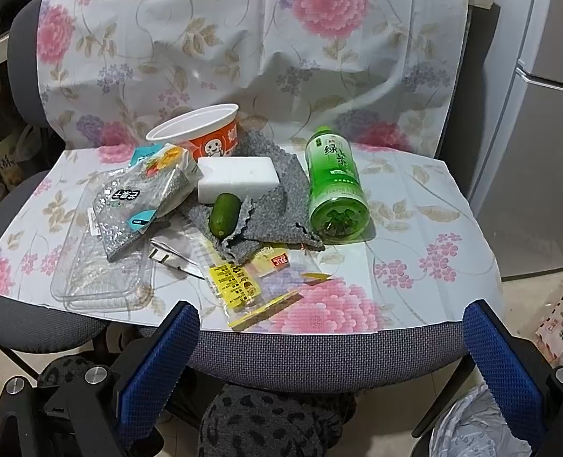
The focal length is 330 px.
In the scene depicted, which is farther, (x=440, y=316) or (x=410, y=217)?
(x=410, y=217)

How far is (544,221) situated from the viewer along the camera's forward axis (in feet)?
2.00

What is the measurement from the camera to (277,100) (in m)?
0.50

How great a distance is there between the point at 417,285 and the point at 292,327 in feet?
0.44

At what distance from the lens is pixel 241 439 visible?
267 millimetres

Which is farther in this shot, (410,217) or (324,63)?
(324,63)

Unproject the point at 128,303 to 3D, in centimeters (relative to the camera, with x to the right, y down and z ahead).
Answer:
(-16.9, 8.2, 33.1)

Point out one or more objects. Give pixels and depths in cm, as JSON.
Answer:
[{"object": "white sponge block", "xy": [237, 178], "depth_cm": 39.8}, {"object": "grey rag", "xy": [272, 217], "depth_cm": 36.9}, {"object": "green tea bottle", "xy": [337, 185], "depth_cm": 35.0}, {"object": "yellow strip", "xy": [266, 308], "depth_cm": 31.3}, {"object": "grey chair", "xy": [326, 357], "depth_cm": 28.9}, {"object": "white bag", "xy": [477, 454], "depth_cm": 38.8}]

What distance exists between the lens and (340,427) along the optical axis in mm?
393

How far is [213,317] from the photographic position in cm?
32.0

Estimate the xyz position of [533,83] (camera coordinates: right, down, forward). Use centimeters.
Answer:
(39.1, -23.0, 37.6)

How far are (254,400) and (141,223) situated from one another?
204 mm

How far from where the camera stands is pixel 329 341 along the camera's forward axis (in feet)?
0.97

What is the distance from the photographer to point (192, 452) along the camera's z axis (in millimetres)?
611

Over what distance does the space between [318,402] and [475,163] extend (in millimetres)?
549

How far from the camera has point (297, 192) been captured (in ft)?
1.40

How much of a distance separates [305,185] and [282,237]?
0.10 m

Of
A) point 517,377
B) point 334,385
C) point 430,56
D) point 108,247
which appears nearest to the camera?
point 517,377
